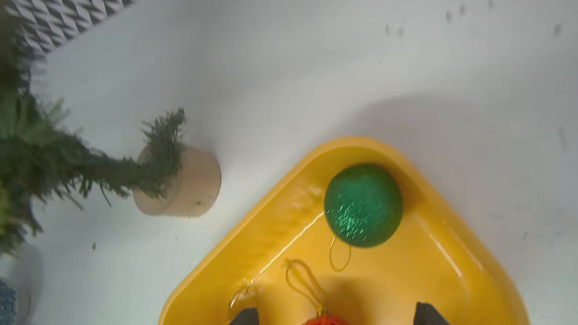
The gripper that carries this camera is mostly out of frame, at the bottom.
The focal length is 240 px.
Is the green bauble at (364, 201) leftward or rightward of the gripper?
Right.
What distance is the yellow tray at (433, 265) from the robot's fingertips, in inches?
Approx. 4.9 inches.
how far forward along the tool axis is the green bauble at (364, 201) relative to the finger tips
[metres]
Approx. 0.073 metres.
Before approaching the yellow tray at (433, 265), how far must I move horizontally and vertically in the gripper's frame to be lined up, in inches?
Right by 3.5 inches, down by 1.8 inches.
